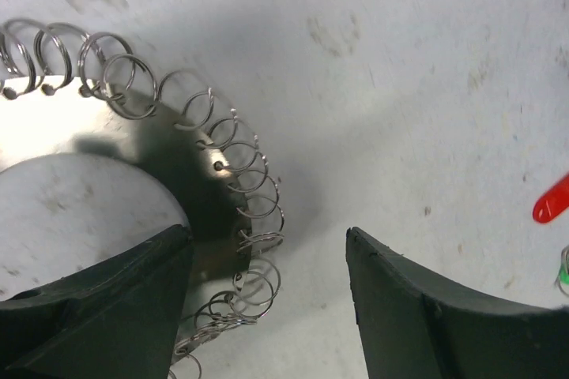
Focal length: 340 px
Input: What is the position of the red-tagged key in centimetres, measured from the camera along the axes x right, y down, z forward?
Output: 19.7, -0.2, 23.0
